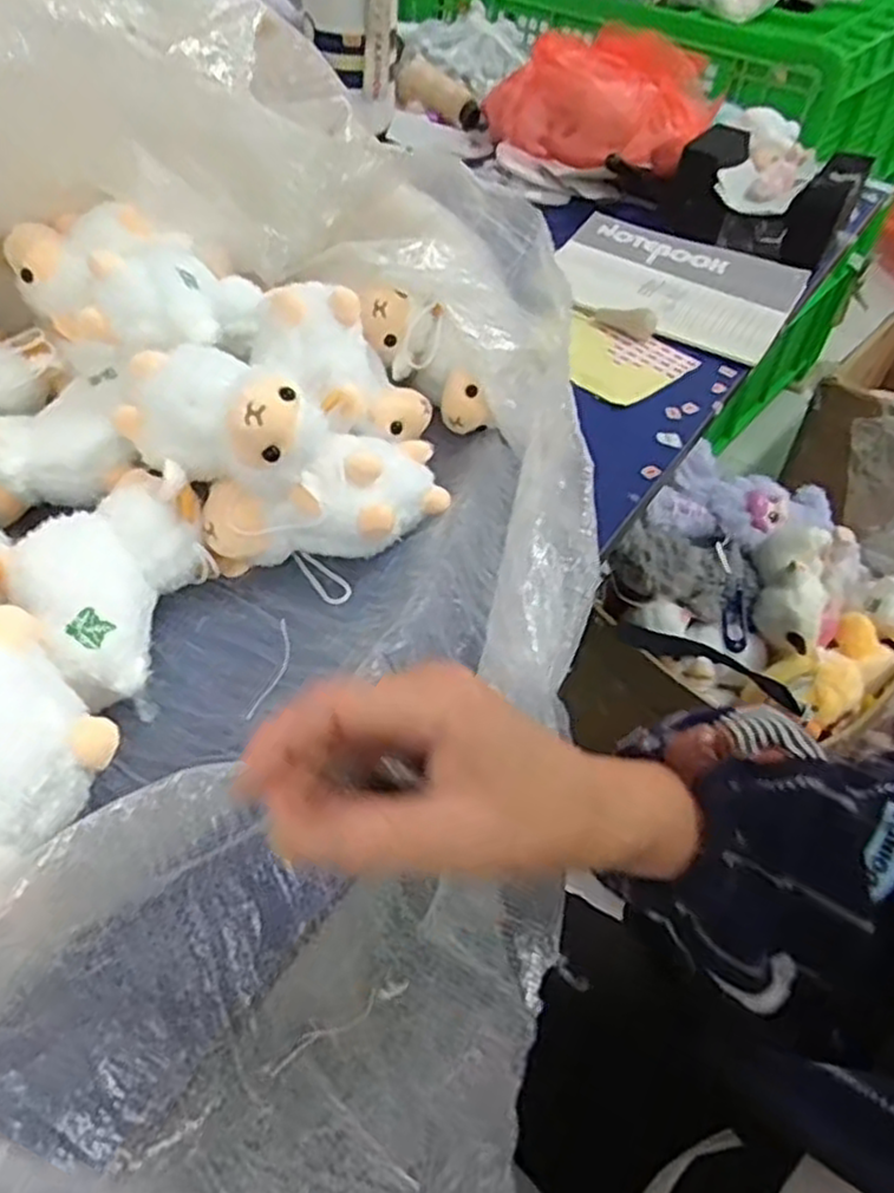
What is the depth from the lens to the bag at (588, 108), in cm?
81.3
